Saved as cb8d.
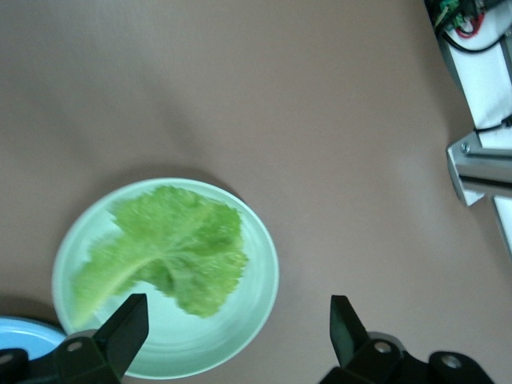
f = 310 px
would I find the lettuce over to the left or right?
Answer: left
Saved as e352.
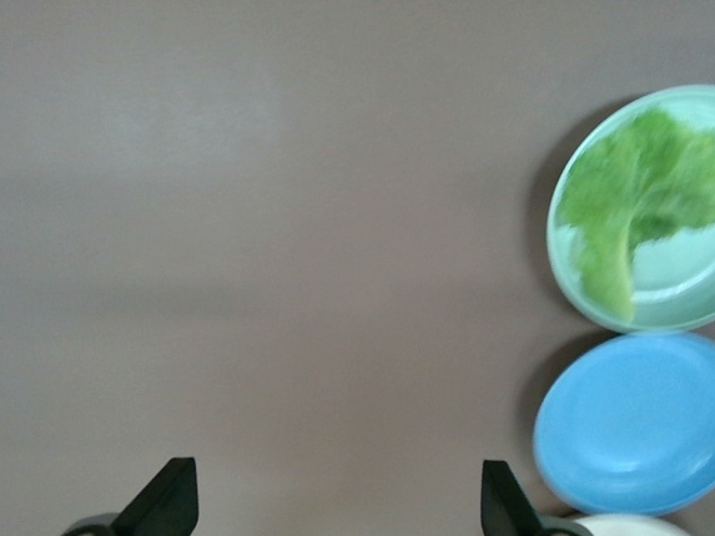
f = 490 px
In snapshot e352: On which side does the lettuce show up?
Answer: right
